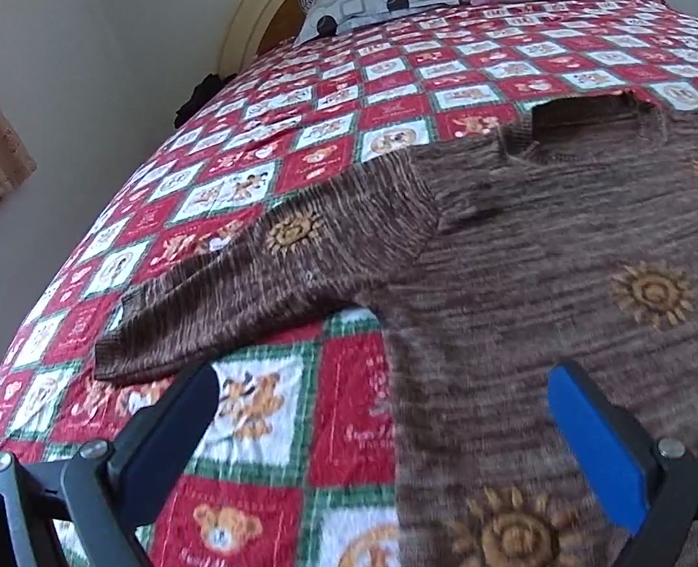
Q1. Find out if the surface at column 562, row 141 is farther than 100 mm from the camera
(Y/N)
A1. Y.

Q2. What's the camera's distance to the surface at column 231, row 238 (millimeters)? Roughly is fine.
A2. 380 mm.

Q3. What's the z-distance of the brown knit sweater at column 618, row 303 from the camera (millimeters)? Roughly is fine.
A3. 184 mm.

